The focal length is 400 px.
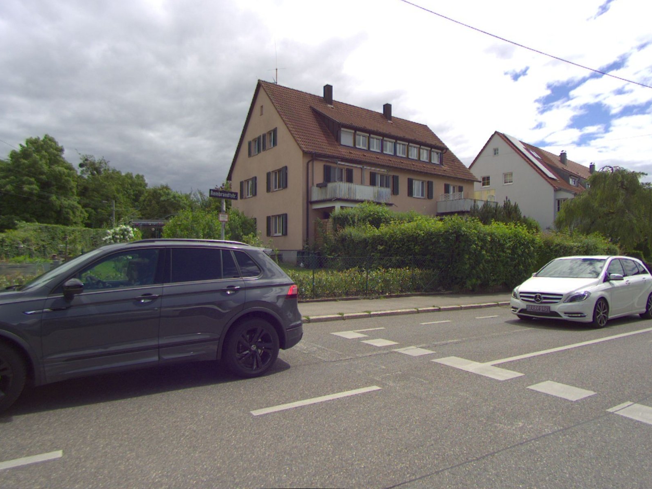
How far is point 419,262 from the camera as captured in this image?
16391 millimetres

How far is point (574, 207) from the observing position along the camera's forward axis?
2739cm

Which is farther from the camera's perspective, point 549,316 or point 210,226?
point 210,226

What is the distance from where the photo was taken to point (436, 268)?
1594 cm

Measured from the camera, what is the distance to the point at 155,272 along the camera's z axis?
4.76 meters

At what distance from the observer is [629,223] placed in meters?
24.7

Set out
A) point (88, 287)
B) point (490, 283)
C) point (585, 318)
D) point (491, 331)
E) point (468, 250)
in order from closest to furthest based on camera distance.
point (88, 287)
point (491, 331)
point (585, 318)
point (468, 250)
point (490, 283)

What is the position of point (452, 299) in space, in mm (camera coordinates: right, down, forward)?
(3984, 1671, 12904)

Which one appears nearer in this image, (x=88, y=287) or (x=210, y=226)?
(x=88, y=287)

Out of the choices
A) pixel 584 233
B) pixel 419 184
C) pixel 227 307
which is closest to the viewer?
pixel 227 307

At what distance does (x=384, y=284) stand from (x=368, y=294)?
1.13 metres

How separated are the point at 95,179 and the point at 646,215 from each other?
3188 inches

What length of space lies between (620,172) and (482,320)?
23.9 meters

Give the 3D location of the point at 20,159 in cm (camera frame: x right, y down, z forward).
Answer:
(-4611, -1241, 5847)

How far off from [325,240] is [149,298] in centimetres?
1746

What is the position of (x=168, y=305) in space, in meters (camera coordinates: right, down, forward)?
(-1.73, 0.64, 4.32)

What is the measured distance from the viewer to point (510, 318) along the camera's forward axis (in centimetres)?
963

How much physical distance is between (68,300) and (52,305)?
17 cm

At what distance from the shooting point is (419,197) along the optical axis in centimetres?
3023

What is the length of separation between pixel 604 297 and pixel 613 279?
0.60 meters

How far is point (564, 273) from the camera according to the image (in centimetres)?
965

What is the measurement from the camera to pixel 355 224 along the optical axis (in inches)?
744

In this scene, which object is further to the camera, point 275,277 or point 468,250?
point 468,250
